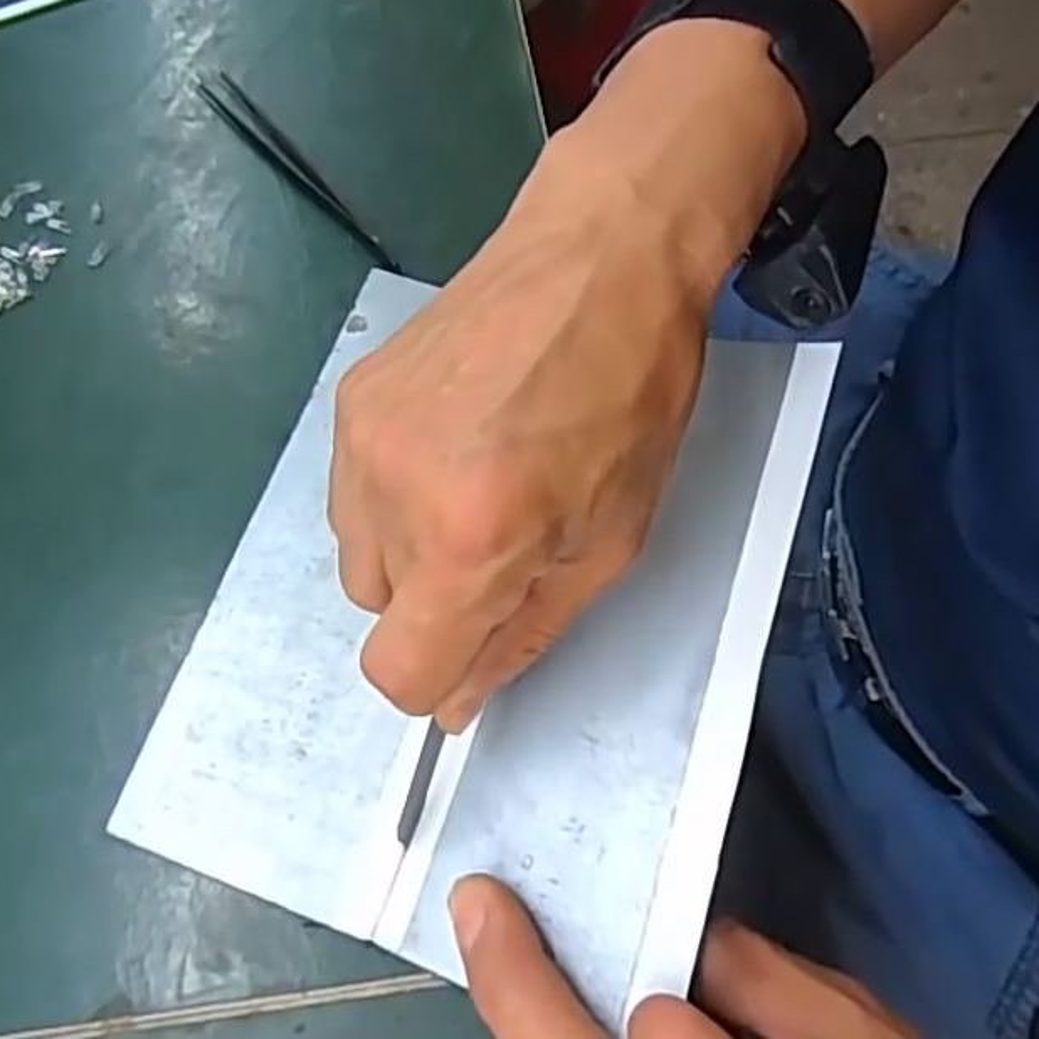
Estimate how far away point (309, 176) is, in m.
0.362
